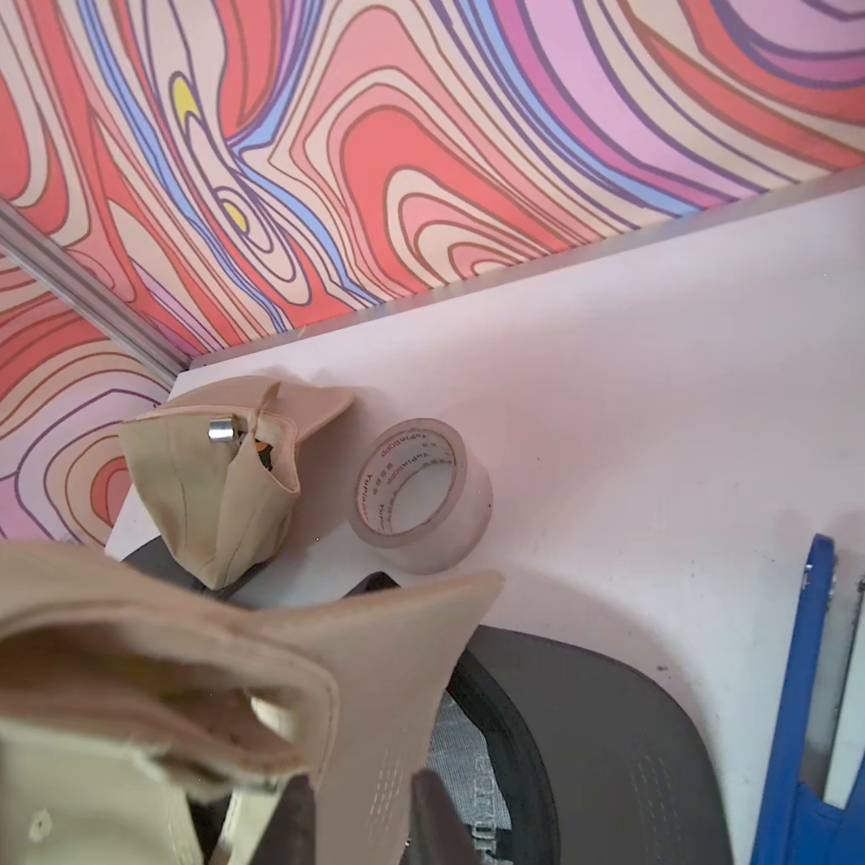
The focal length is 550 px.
Operator: In gripper-forward terms, how far away is the tape roll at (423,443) from the tips, in mm? Return JSON.
Robot: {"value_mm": 327}
Operator: Is the gripper lined up with the tape roll to within 30 millimetres? Return JSON.
Robot: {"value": false}
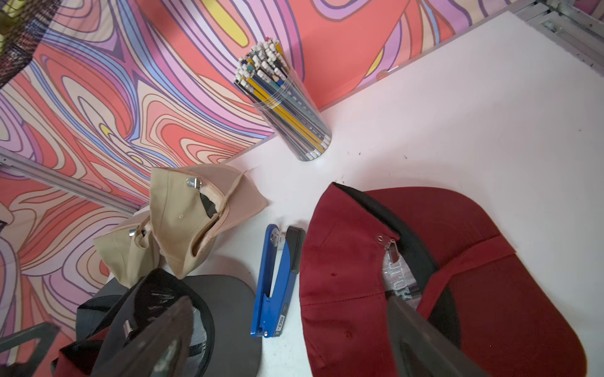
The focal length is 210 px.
Operator: In gripper-forward terms, how far away is the red strap at (491,249) from the tips, in mm? Return JSON.
Robot: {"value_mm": 108}
Operator: Is the gripper lined up with the pencil jar at (267,79) to within 40 millimetres? Return JSON.
Robot: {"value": false}
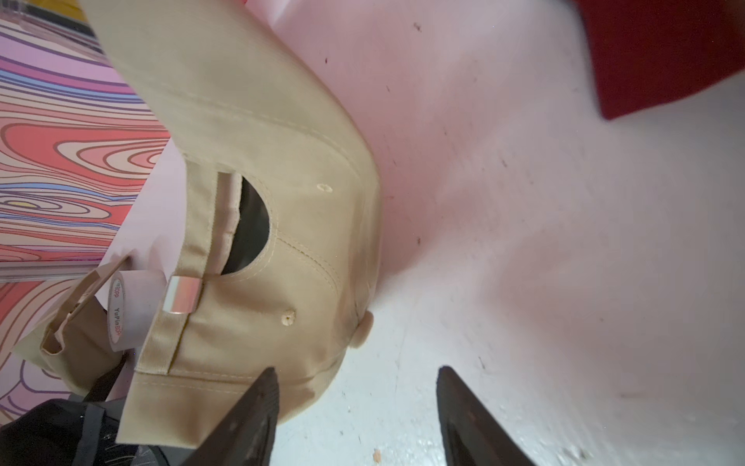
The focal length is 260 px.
Operator: In gripper-forward terms, how far away is the tape roll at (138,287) from the tips, in mm? Return JSON.
Robot: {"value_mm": 209}
